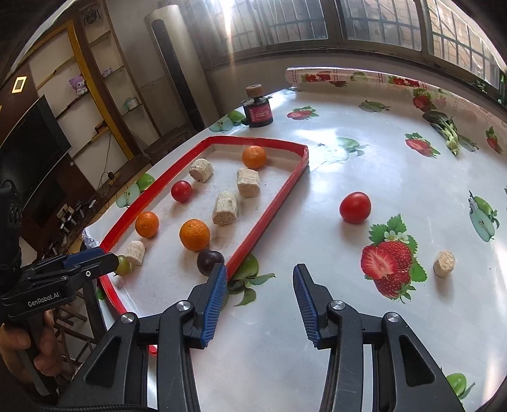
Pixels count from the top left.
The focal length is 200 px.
Is the printed strawberry located at (379, 263) or is the beige chunk located at (226, 208) the farther one from the camera? Tell me briefly.
Farther: the beige chunk
What's the span of the beige chunk located at (226, 208) along its longest direction? No need to be exact. Answer in a sentence.
I'd guess 4 cm.
Looking at this photo, what's the depth of the red-rimmed tray? No need to be exact. Tell me briefly.
Looks like 19 cm.
